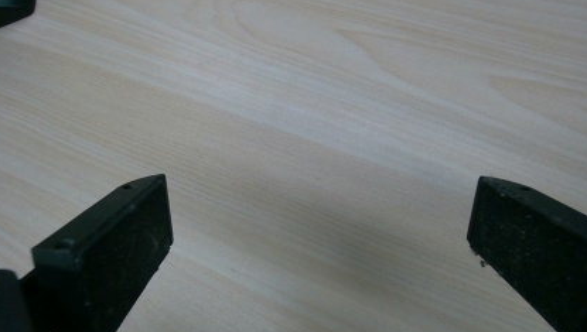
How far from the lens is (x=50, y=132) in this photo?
0.189 m

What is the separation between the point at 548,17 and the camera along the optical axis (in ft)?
0.539

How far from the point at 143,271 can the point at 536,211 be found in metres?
0.095

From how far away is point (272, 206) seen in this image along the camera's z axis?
158 mm

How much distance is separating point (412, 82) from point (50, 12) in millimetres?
249

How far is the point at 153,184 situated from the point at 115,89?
0.464 ft

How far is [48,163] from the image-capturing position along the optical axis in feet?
0.604

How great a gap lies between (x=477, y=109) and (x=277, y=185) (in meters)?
0.110

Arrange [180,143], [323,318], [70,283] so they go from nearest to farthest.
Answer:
[70,283] → [323,318] → [180,143]

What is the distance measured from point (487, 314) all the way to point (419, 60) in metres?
0.129

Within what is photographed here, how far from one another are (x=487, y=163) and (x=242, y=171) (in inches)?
4.84

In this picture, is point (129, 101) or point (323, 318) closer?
point (323, 318)

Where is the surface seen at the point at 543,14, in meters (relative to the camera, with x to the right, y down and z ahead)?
(0.134, -0.081, 0.165)

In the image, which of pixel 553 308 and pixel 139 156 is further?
pixel 139 156

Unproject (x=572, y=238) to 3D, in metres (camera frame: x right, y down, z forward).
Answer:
(0.057, 0.015, 0.063)

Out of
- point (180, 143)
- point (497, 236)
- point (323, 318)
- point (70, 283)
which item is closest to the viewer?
point (70, 283)

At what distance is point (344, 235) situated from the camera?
0.150 metres

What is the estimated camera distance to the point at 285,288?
14.8 cm

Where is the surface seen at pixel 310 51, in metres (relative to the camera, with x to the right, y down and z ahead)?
(0.010, -0.067, 0.179)

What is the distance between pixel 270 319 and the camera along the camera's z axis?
145 millimetres

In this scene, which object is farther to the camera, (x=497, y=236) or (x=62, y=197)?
(x=62, y=197)

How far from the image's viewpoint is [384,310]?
139 millimetres

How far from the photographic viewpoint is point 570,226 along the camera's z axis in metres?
0.064
